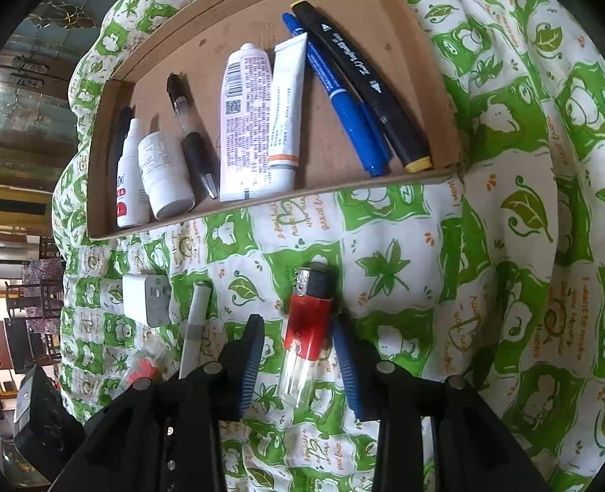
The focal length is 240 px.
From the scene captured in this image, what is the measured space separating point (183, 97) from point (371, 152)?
15.3cm

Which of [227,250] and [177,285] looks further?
[177,285]

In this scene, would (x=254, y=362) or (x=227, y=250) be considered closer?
(x=254, y=362)

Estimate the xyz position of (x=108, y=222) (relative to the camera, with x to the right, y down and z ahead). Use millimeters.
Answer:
(-209, -28, 200)

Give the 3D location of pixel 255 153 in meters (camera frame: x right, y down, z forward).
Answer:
(-0.026, -0.051, 0.127)

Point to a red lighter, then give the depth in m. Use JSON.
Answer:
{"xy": [307, 331], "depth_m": 0.114}

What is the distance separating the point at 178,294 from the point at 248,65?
0.17m

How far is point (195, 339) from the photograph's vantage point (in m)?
0.16

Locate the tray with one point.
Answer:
[340, 184]

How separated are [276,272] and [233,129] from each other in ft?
0.29

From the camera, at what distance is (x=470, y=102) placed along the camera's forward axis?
0.253 ft

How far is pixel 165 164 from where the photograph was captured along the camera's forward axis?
0.13 metres

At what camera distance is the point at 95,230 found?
0.609ft

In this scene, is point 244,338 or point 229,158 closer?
point 244,338

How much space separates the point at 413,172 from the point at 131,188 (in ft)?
0.64

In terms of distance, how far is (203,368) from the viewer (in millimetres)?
73

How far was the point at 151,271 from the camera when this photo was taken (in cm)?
20.1

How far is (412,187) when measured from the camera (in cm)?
10.5

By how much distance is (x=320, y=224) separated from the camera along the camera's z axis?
12.3cm
